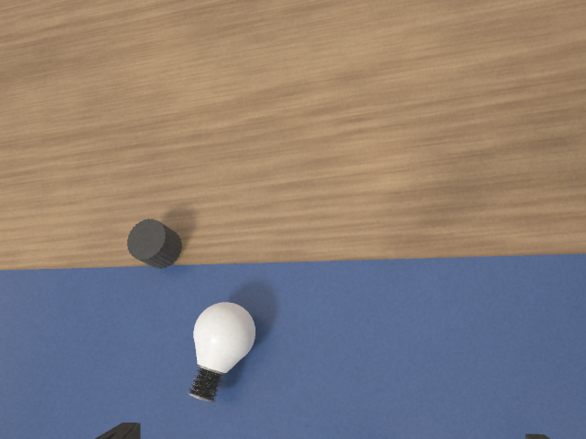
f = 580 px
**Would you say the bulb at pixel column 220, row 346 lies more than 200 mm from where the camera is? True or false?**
true

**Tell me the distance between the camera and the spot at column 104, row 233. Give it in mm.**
338 mm

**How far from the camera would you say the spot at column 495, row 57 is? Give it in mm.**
299 mm

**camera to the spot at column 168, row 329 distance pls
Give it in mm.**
302 mm

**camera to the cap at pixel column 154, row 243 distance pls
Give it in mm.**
302 mm

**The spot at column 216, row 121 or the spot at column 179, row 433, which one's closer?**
the spot at column 179, row 433

